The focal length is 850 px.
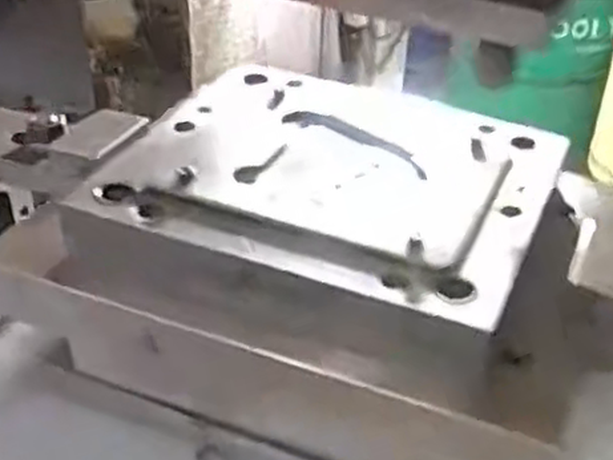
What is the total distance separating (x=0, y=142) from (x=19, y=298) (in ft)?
0.700

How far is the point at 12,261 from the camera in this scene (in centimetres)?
67.8

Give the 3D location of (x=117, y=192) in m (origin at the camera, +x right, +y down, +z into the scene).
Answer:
(-0.138, -0.027, 0.639)

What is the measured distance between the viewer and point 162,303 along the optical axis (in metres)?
0.613

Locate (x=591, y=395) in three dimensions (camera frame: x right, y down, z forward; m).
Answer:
(0.207, 0.121, 0.604)

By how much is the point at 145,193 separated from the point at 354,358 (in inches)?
7.82

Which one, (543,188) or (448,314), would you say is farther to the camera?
(543,188)

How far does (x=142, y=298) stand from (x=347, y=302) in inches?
6.03

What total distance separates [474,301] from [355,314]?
7.8cm

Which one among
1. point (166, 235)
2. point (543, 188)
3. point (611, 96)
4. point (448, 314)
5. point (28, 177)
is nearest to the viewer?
point (448, 314)

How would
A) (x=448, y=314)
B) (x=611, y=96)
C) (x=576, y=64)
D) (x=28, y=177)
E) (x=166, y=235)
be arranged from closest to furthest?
1. (x=448, y=314)
2. (x=166, y=235)
3. (x=28, y=177)
4. (x=611, y=96)
5. (x=576, y=64)

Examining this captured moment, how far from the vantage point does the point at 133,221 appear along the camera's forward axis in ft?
2.021

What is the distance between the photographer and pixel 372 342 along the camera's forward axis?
0.563 m

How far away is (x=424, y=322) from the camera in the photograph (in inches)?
21.12

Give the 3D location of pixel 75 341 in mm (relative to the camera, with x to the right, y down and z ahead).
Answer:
(-185, 89, 696)

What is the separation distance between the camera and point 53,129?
780mm

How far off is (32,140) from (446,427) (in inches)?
17.85

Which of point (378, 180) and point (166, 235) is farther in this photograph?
point (378, 180)

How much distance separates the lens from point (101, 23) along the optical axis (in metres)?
1.097

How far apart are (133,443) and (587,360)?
360 mm

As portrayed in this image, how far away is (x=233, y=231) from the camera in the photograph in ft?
1.959

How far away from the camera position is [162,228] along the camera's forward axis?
60.4cm

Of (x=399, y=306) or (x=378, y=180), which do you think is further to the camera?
(x=378, y=180)
